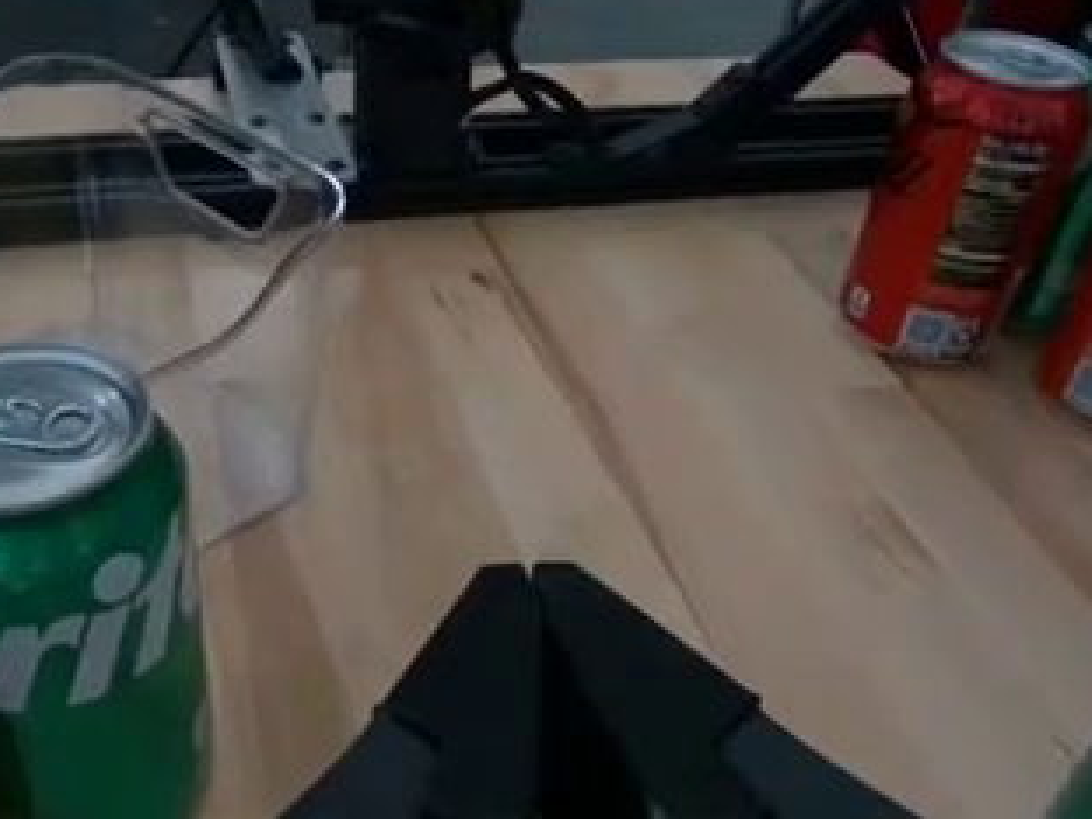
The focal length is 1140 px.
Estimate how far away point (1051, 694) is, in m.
0.340
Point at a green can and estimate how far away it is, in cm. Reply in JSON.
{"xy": [26, 519], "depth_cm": 21.2}
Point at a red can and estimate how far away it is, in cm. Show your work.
Pixel: (999, 117)
Edges: (904, 356), (1027, 40)
Size in pixels = √((1027 − 904)² + (356 − 40)²) = 339 px
Actual size ≈ 12.7 cm
Distance from the camera = focal length × actual size / size in pixels = 1140 × 12.7 / 339 = 42.7 cm
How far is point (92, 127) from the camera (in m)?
0.604
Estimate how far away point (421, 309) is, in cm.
49.1
